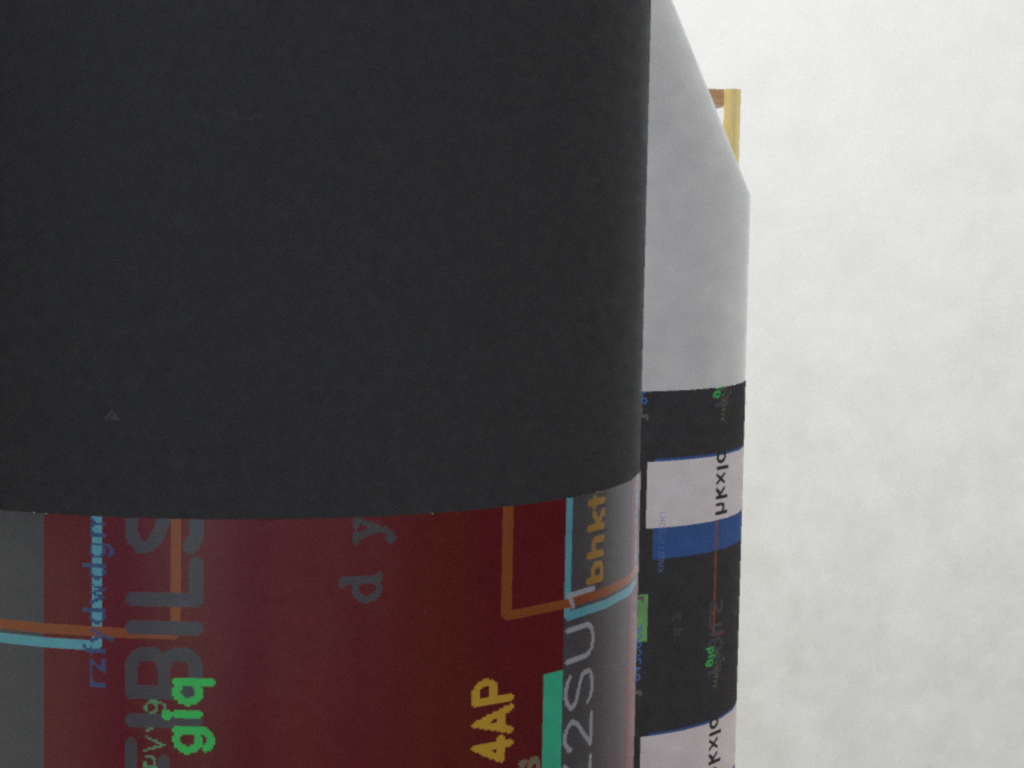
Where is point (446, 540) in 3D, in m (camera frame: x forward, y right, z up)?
(0.194, -0.006, -0.015)

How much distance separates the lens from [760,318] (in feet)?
7.95

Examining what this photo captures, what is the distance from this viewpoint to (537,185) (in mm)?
197

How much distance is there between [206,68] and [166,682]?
0.06 meters

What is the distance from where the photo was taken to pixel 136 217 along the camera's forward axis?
0.604 ft

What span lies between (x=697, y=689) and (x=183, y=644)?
21.8 centimetres

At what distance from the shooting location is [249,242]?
7.28 inches

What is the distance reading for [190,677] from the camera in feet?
0.62

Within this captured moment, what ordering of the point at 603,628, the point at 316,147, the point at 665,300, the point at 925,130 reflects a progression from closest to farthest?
the point at 316,147 < the point at 603,628 < the point at 665,300 < the point at 925,130

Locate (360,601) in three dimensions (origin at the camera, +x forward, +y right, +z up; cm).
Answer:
(19.0, -1.4, -2.0)

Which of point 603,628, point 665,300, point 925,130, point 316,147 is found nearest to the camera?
point 316,147

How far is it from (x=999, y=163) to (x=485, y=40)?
2320mm

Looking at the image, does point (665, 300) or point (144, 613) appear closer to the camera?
point (144, 613)

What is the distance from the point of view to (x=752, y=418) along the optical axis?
2.43m

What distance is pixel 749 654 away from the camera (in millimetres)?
2458

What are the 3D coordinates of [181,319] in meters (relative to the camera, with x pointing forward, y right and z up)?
(0.185, -0.029, 0.006)

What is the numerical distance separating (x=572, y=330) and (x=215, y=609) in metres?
0.04

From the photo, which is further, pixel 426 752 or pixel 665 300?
pixel 665 300

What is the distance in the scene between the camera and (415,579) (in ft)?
0.63

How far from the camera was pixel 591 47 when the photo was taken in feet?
0.67

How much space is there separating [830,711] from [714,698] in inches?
83.75

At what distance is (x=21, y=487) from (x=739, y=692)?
2321mm

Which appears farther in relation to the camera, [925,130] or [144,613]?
[925,130]
